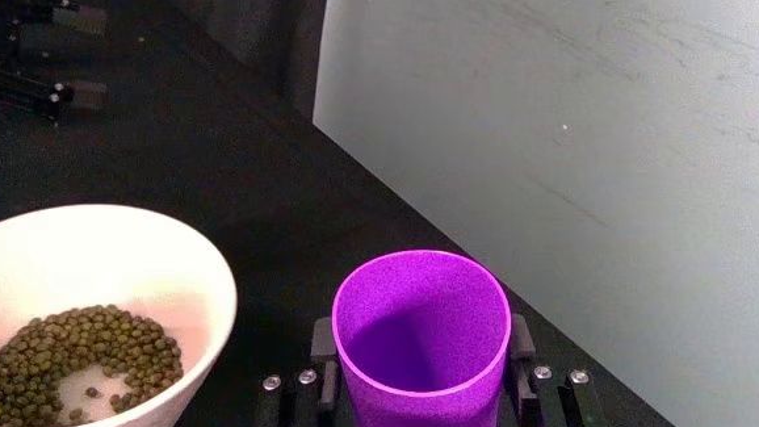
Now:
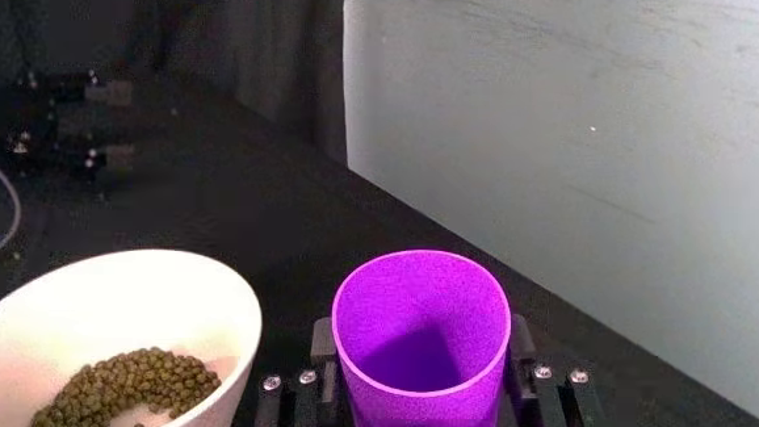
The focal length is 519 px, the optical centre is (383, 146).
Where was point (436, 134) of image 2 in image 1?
[408, 104]
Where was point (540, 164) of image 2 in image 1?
[506, 152]
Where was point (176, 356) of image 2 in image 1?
[134, 317]
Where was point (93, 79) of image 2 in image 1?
[64, 1]
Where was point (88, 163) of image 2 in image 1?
[53, 98]
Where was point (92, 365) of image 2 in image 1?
[42, 319]
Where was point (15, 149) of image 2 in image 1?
out of view
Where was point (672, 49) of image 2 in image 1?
[656, 64]
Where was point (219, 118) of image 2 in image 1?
[190, 57]
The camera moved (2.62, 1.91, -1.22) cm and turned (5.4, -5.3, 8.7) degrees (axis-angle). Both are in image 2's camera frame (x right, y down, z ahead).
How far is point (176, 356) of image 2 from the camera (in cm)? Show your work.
In image 1: (134, 317)
Lens distortion: small
Corrected for the turn = (134, 317) rotated by (-5.4, 5.3, -8.7) degrees = (214, 398)
Shift in y = 398 - 356 = 42 px
Pixels from centre = 398 - 146 = 252 px
Depth = (focal length × move down - pixels from centre × move ahead) / shift = (519 × 1.91 - 252 × (-1.22)) / 42 = (991.29 - (-307.44)) / 42 = 1298.73 / 42 = 30.9 cm
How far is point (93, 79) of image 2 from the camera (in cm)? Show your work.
In image 1: (64, 1)
Lens distortion: small
Corrected for the turn = (64, 1) rotated by (-5.4, 5.3, -8.7) degrees = (118, 101)
Shift in x = 118 - 93 = 25 px
Pixels from centre = 118 - 383 = -265 px
Depth = (focal length × move right - pixels from centre × move ahead) / shift = (519 × 2.62 - (-265) × (-1.22)) / 25 = (1359.78 - 323.3) / 25 = 1036.48 / 25 = 41.5 cm
